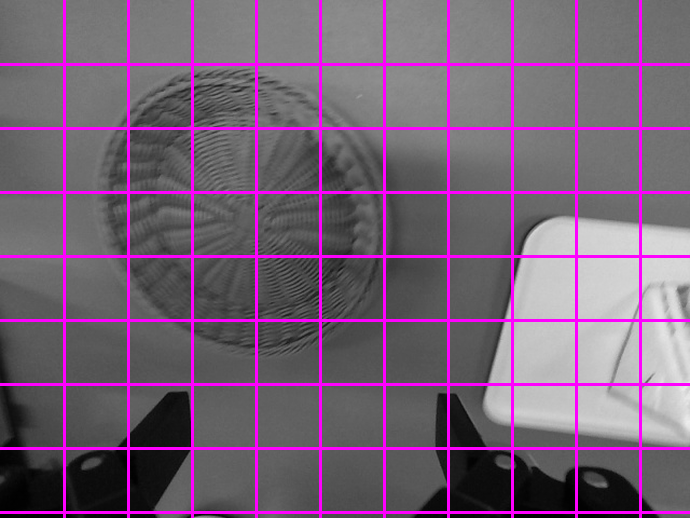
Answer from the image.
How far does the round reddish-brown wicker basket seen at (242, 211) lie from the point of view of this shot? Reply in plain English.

The depth is 447 mm.

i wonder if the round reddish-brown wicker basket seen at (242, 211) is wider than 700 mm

Nope

